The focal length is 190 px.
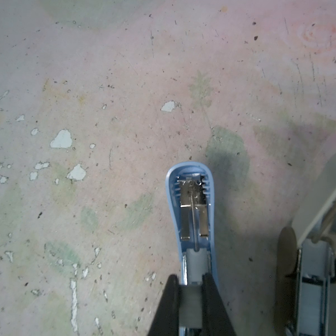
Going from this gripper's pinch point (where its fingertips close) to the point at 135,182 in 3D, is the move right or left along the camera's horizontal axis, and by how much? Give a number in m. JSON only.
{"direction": "left", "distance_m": 0.034}

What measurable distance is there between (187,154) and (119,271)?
0.315 feet

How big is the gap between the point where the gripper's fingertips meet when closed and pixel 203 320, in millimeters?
19

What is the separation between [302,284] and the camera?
3.79 inches

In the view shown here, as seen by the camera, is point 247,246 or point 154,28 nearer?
point 247,246

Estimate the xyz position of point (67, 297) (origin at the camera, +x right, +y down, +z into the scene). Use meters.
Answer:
(-0.074, 0.090, 0.145)

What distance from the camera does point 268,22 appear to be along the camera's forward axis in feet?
0.547

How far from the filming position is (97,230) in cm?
15.3

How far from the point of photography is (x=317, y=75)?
5.66 inches

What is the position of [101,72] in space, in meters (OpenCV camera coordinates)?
(-0.062, -0.086, 0.194)

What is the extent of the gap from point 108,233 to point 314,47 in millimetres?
221

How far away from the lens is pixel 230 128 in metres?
0.149

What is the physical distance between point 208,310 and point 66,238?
0.131 metres

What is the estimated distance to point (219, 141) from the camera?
14.9 cm

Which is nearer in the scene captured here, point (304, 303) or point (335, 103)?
point (304, 303)

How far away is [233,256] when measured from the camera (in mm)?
125

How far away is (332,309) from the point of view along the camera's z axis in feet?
0.340

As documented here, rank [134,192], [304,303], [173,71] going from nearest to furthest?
[304,303]
[134,192]
[173,71]

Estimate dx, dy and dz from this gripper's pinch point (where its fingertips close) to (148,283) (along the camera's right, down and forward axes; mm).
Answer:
(-23, 23, 42)

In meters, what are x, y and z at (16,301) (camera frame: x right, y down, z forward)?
(-0.115, 0.096, 0.154)

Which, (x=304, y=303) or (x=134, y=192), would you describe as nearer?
(x=304, y=303)

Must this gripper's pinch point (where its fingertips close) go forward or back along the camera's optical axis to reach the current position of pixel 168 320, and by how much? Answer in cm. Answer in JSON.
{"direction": "back", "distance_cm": 2.7}

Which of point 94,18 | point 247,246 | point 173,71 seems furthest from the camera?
point 94,18

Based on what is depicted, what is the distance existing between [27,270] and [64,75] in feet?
0.549

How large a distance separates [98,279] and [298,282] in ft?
0.439

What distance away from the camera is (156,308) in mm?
128

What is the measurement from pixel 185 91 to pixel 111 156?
8.3 cm
